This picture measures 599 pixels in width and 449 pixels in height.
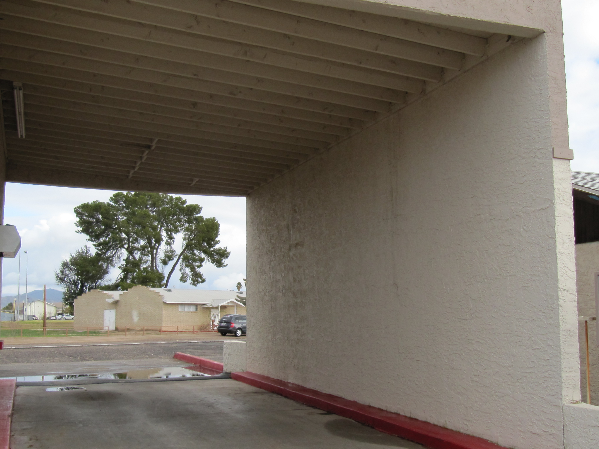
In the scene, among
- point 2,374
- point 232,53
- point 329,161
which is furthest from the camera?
point 2,374

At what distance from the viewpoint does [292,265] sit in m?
12.0

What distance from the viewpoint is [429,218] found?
790cm

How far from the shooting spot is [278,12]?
6466 millimetres

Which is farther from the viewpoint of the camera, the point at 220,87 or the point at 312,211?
the point at 312,211

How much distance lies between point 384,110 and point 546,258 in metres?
3.71

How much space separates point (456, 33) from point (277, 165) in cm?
558

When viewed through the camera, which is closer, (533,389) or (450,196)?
(533,389)

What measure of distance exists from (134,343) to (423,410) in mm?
25776

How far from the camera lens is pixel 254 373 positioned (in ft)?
45.0

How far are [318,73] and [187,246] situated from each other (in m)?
54.6

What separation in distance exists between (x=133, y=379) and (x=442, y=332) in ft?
28.3

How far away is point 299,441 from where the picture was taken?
25.1 ft

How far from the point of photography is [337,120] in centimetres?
957

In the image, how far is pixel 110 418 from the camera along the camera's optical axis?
8915mm

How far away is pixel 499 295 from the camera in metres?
6.60

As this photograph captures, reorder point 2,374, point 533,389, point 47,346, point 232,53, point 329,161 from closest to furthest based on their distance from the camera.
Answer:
point 533,389 < point 232,53 < point 329,161 < point 2,374 < point 47,346

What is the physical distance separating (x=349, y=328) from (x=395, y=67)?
4.13m

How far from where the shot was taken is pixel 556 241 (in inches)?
235

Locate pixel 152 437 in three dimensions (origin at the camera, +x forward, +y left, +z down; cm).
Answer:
(770, 180, 263)

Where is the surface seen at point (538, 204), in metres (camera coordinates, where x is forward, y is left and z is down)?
(6.19, -2.36, -0.19)

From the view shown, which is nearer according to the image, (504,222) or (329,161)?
(504,222)

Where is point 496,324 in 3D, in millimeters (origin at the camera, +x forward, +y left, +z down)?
(6615, -2096, 1063)
